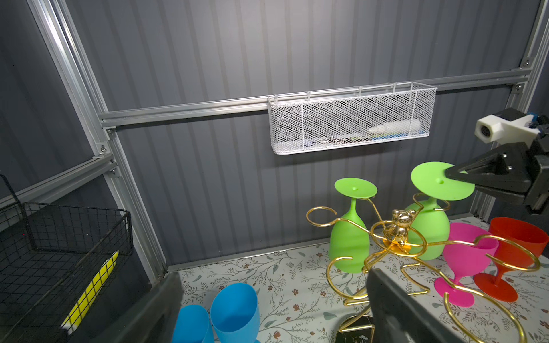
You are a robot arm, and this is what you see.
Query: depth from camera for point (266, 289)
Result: 0.544 m
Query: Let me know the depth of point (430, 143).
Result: 0.633 m
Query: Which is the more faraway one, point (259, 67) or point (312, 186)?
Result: point (312, 186)
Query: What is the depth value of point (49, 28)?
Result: 0.391 m
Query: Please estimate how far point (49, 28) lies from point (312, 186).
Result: 0.710 m
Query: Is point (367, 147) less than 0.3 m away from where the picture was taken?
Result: no
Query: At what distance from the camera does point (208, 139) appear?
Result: 0.543 m
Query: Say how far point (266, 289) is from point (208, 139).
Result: 0.426 m
